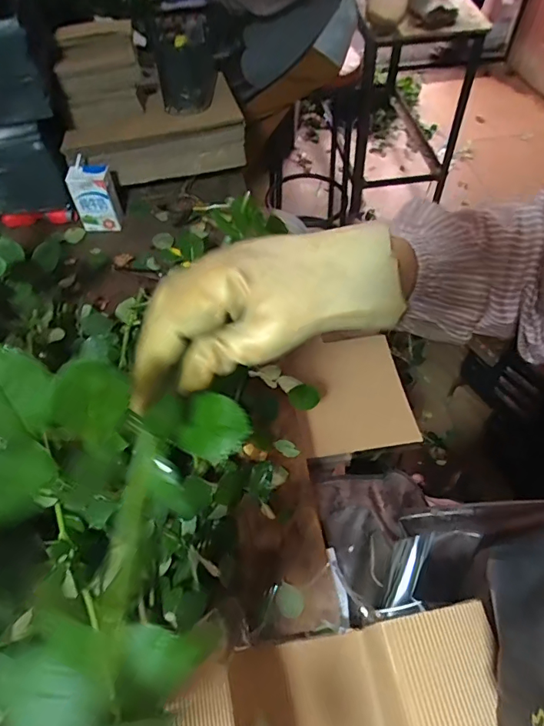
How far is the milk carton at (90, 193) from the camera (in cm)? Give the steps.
Edges: (79, 153), (105, 232)
True size: about 14.7 cm
Apparent size = sqrt((105 - 79)^2 + (232 - 153)^2) = 83 px
Focal length: about 480 px
Distance from the camera = focal length * true size / apparent size = 480 * 14.7 / 83 = 85.0 cm
